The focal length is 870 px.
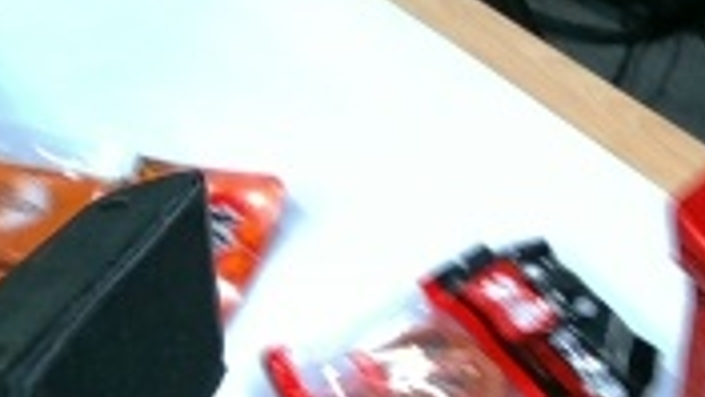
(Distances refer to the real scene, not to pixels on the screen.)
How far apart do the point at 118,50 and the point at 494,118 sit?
0.843ft

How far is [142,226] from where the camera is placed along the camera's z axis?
0.085 m

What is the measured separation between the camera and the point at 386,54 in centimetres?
59.5

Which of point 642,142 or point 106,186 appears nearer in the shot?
point 106,186

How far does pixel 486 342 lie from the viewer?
394 mm

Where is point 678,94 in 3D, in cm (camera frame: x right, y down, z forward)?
(64.1, -20.4, 162.7)

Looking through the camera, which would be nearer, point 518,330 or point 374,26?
point 518,330

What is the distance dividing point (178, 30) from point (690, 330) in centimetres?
48.0

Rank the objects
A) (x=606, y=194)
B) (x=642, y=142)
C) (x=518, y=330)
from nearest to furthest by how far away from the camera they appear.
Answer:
1. (x=518, y=330)
2. (x=606, y=194)
3. (x=642, y=142)

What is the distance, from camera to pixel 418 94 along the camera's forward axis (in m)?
0.561

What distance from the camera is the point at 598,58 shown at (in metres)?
1.709

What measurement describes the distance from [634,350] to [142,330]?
1.121 feet

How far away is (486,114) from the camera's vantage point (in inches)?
21.42

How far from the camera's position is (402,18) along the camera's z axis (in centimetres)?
62.9

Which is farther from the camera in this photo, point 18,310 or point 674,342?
point 674,342

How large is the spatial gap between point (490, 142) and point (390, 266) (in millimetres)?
115

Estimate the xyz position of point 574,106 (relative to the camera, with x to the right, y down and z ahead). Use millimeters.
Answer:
(148, -61, 561)

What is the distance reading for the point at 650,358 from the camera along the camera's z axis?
379 mm

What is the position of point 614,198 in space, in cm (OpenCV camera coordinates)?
(15.0, 0.0, 48.1)

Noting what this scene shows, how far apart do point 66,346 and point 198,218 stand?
2.6 centimetres

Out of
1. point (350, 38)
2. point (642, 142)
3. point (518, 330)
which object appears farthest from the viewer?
point (350, 38)

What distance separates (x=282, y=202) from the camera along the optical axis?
468mm

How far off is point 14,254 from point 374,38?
0.276 meters
